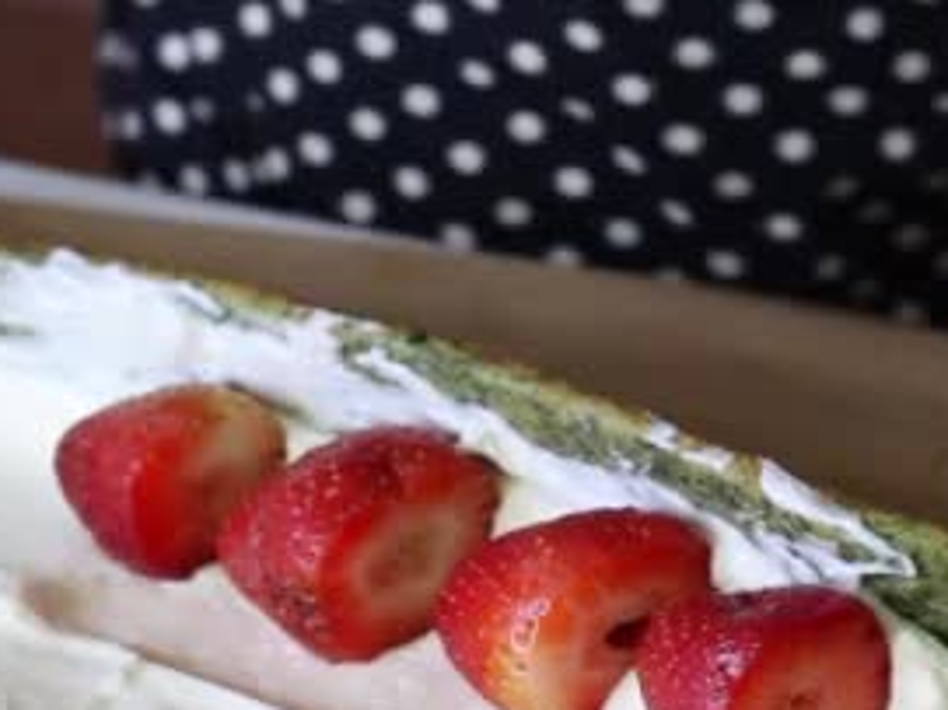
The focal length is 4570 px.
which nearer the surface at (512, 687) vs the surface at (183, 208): the surface at (512, 687)
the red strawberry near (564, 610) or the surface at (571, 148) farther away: the surface at (571, 148)
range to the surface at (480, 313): 73.1 cm
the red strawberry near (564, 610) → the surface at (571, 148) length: 15.0 cm
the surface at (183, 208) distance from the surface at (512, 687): 18.1 cm
